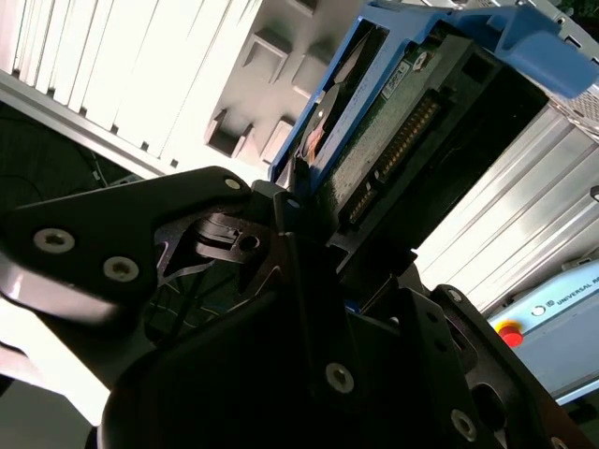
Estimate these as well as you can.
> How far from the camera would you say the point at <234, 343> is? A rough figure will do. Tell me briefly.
It's roughly 0.07 m from the lens.
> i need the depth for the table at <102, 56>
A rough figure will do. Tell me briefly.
0.41 m.
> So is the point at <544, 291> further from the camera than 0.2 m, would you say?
yes
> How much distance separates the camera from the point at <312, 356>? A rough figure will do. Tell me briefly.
Approximately 0.07 m.
